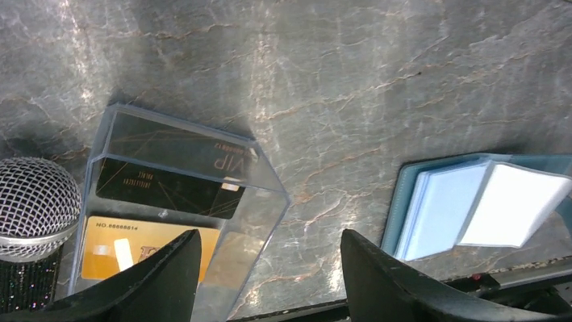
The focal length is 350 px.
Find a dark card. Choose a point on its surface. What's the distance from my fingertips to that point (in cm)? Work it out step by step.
Where the fingertips would meet: at (270, 238), depth: about 14.9 cm
Dark card: at (132, 183), depth: about 20.5 cm
Ahead = object depth - fingertip depth = 20.5 - 14.9 = 5.6 cm
Right of the fingertips: about -8.2 cm
Down from the fingertips: about -2.5 cm
Straight-line distance = sqrt(ahead^2 + right^2 + down^2) = sqrt(5.6^2 + (-8.2)^2 + (-2.5)^2) = 10.2 cm
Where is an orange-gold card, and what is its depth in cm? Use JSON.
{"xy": [123, 241], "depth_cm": 23.8}
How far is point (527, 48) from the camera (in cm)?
24.2
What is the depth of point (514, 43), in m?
0.237
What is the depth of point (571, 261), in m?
0.461
